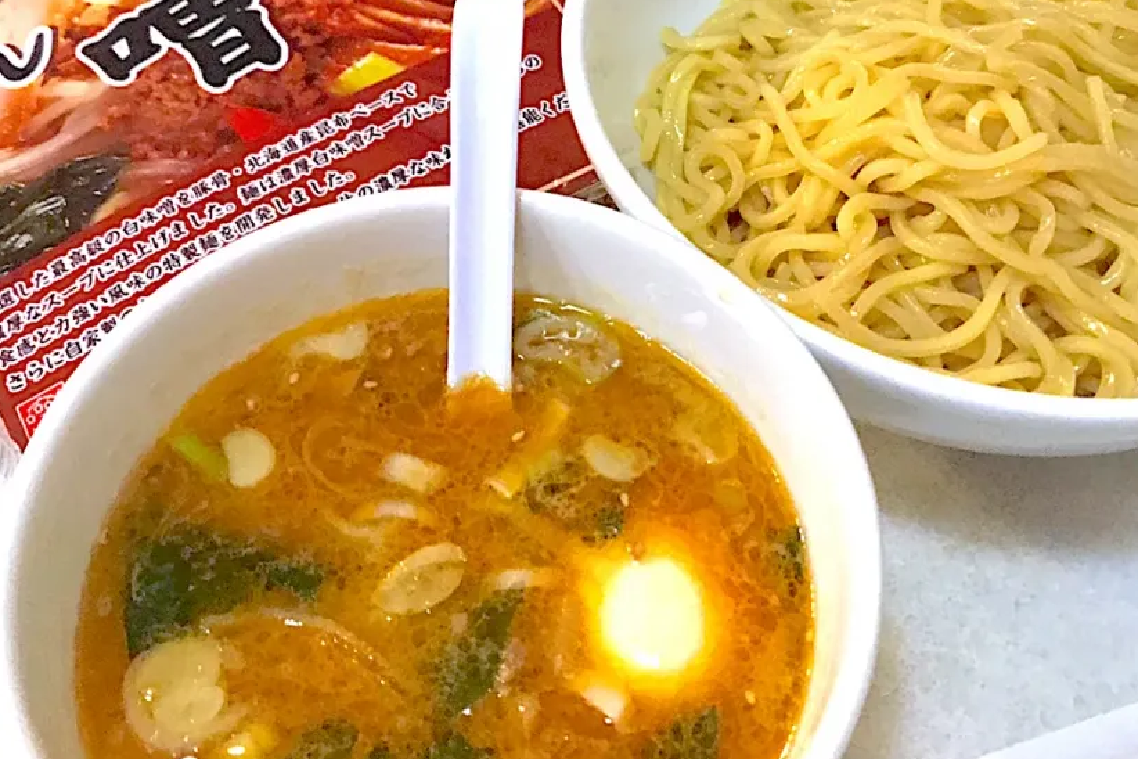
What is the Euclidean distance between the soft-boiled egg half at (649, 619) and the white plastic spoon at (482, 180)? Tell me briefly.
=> Somewhere around 0.091 m.
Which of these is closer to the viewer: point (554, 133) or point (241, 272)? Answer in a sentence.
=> I'd say point (241, 272).
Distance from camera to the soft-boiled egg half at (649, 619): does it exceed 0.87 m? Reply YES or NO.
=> NO
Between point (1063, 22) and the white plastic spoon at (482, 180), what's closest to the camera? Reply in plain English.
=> The white plastic spoon at (482, 180), by the look of it.
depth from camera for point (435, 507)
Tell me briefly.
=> Estimated at 0.391 m.
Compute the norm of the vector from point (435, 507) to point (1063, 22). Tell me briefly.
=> Roughly 0.208 m.
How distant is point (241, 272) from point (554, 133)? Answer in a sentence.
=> It's about 0.129 m.
